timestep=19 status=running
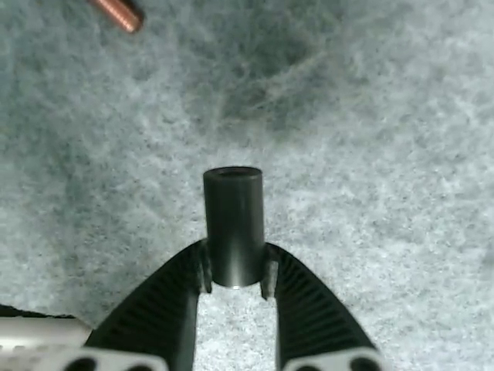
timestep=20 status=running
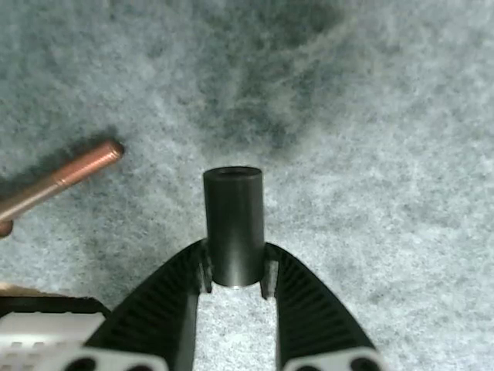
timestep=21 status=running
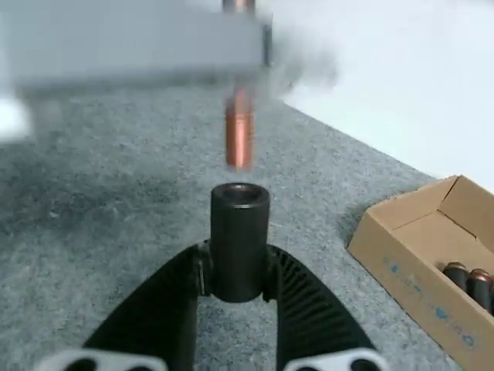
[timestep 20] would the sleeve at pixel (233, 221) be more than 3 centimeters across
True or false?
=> false
